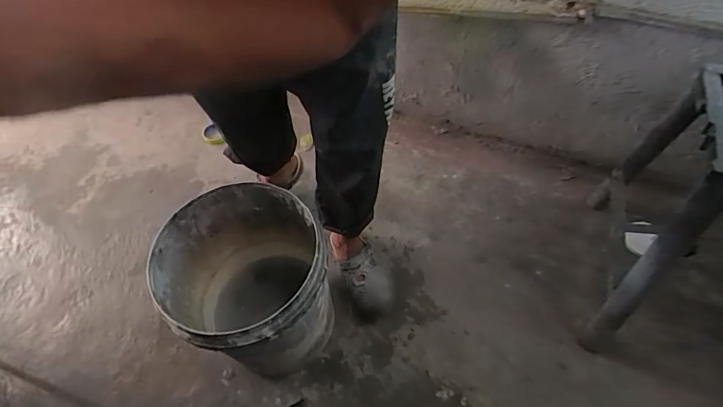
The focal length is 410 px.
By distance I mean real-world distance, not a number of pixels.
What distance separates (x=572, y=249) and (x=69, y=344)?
1.326 m

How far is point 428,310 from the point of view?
1.045 m

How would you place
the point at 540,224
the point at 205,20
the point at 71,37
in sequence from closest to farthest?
the point at 71,37
the point at 205,20
the point at 540,224

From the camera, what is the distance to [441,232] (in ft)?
3.851

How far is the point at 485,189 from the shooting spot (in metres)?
1.249

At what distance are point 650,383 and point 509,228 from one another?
50.0cm

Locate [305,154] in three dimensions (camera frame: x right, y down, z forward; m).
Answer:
(-0.187, -0.163, 1.368)

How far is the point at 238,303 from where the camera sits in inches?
39.85

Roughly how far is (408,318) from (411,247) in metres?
0.202

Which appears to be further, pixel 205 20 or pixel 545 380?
pixel 545 380

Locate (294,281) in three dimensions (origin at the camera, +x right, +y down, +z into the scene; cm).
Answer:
(-16.6, 19.4, 101.1)

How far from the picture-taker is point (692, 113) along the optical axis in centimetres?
75.1

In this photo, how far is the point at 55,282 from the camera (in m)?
1.157

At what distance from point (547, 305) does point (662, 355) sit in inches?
11.27

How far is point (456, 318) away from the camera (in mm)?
1030

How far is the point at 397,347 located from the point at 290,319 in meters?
0.407

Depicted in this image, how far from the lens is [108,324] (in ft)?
3.472

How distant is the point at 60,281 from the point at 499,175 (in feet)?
4.331

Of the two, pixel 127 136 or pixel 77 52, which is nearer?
pixel 77 52

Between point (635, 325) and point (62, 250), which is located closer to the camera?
point (635, 325)

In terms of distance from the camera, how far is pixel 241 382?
0.953 m

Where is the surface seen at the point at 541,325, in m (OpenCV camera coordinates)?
(0.456, 0.307, 1.030)

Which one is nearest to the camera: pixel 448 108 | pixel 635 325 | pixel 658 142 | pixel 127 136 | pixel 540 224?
pixel 658 142
